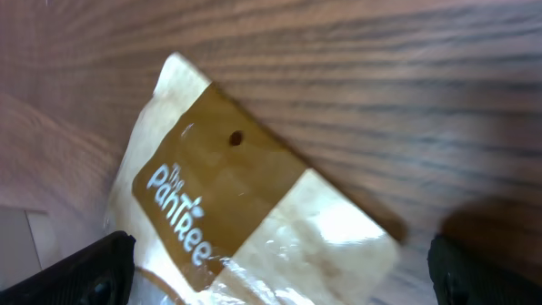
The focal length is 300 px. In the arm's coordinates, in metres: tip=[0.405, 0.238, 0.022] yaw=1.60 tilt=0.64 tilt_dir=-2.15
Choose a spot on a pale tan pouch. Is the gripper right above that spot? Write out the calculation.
Pale tan pouch: pixel (253, 236)
Where the gripper would land: (324, 222)
Offset right in the picture: about -0.032 m
Offset up in the picture: about -0.010 m
Picture right, in the arm's axes = (cos(yaw), sin(yaw)) = (cos(1.60), sin(1.60)) = (-0.029, 1.000)
Picture up, in the arm's axes = (-sin(yaw), cos(yaw)) = (-1.000, -0.029)
Move = offset right * picture right + offset up * picture up = -0.032 * (-0.029, 1.000) + (-0.010) * (-1.000, -0.029) = (0.011, -0.032) m
Goal = tip + move = (0.405, 0.238) + (0.011, -0.032) = (0.416, 0.206) m
Distance to move = sqrt(0.011^2 + (-0.032)^2) = 0.034 m
Lined up (within 0.02 m)? 0.034 >= 0.02, so no
